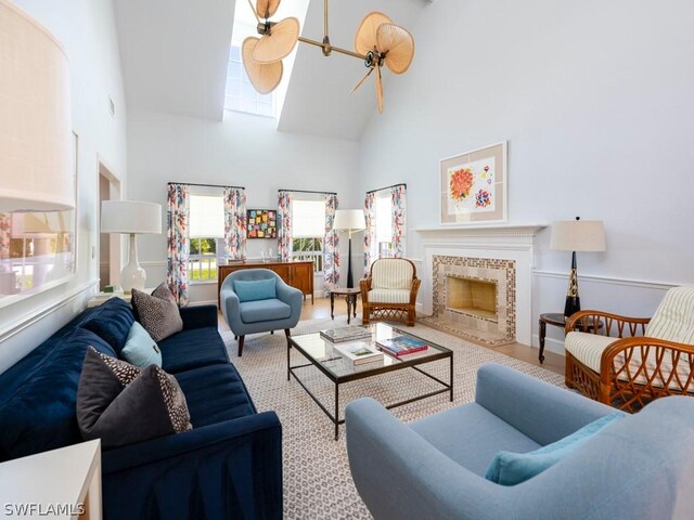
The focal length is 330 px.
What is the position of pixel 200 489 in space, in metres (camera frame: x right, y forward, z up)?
(-0.50, 1.11, -0.78)

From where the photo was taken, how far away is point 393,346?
254 cm

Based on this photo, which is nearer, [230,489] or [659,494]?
[659,494]

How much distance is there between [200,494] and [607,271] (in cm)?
369

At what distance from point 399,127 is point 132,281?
188 inches

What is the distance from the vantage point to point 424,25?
517 centimetres

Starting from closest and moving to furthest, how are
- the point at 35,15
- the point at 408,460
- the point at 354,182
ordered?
the point at 408,460 < the point at 35,15 < the point at 354,182

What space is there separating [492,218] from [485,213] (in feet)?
0.44

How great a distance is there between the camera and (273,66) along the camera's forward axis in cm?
252

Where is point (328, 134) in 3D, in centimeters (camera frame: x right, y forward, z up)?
(-39, 681, 260)

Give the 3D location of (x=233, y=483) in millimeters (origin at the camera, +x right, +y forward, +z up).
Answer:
(-398, 1155, -787)

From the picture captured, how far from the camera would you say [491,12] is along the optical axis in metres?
4.12

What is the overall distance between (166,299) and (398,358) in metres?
2.02

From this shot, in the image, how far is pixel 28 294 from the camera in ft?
5.64

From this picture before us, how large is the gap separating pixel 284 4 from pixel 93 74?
3.46 meters

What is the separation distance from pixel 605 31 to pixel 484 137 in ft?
4.81

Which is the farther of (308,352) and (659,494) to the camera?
(308,352)

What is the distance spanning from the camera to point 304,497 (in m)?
1.64

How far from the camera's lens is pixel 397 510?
3.34ft

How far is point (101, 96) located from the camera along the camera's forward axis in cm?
351

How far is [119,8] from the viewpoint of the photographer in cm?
426

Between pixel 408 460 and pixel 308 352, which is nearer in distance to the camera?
pixel 408 460

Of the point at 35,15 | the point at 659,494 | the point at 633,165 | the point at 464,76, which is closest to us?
the point at 659,494
